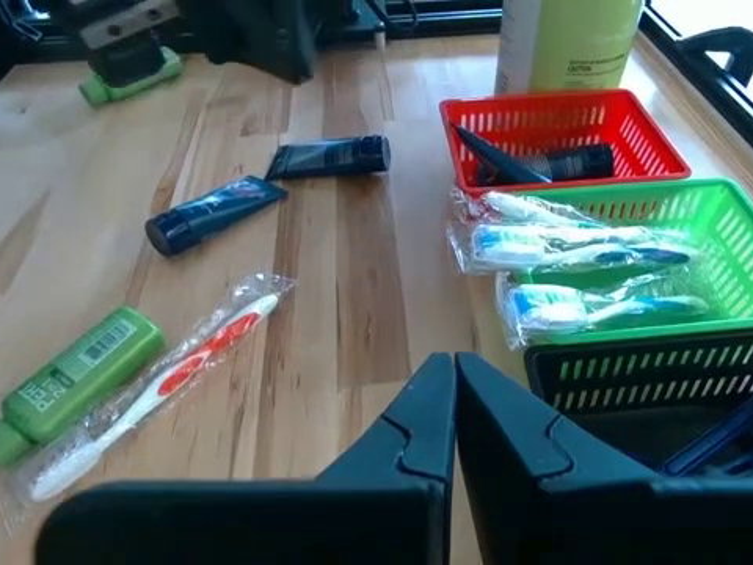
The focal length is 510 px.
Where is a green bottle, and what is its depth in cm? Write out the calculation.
Location: (104, 360)
Opposite edges: (48, 364), (85, 412)
Size in pixels = sqrt((85 - 48)^2 + (412 - 364)^2) = 61 px
Real size: about 3.4 cm
Distance from the camera = focal length * real size / size in pixels = 510 * 3.4 / 61 = 28.4 cm
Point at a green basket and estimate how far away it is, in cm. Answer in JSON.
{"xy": [752, 280], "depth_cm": 29.5}
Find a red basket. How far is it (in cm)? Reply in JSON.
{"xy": [532, 124], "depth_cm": 40.6}
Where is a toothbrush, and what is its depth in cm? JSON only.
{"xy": [72, 468], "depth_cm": 25.2}
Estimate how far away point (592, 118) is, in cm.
40.7
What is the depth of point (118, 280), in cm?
34.9
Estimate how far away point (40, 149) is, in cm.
45.3
